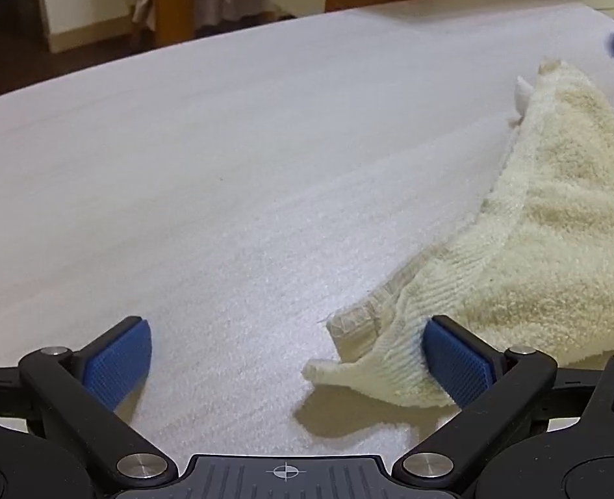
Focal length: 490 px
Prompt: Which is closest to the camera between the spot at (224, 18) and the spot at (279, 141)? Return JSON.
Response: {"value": "spot at (279, 141)"}

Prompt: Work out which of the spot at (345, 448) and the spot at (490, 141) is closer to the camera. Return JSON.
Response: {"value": "spot at (345, 448)"}

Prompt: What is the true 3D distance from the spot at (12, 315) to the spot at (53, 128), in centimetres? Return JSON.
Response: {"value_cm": 12.9}

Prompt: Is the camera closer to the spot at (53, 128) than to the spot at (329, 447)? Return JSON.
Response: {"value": false}

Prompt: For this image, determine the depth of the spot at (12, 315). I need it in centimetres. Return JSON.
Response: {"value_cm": 16.5}

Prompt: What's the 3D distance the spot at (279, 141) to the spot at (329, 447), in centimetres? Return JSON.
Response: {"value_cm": 15.8}

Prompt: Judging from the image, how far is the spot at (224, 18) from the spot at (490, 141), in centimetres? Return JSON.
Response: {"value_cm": 128.8}

